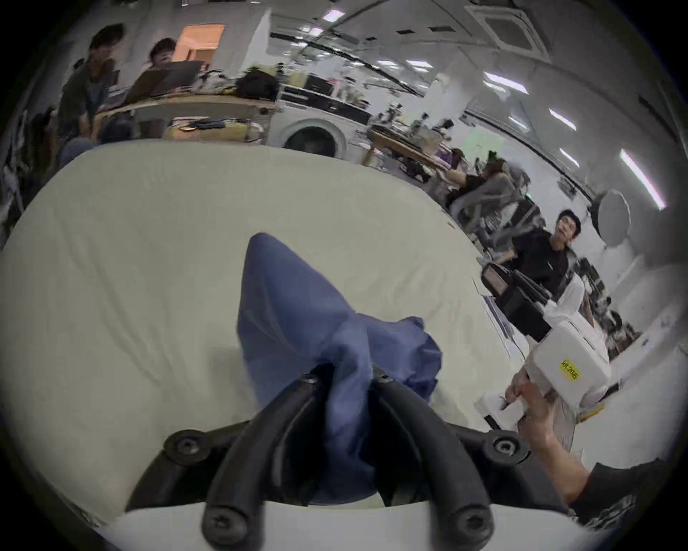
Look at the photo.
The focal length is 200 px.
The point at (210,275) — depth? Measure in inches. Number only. 10.7
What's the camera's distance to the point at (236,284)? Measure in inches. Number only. 11.2
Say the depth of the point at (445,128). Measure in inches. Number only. 119.7
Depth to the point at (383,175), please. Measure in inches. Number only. 40.3
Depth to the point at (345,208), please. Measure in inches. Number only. 22.6
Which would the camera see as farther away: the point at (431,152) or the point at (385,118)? point at (385,118)
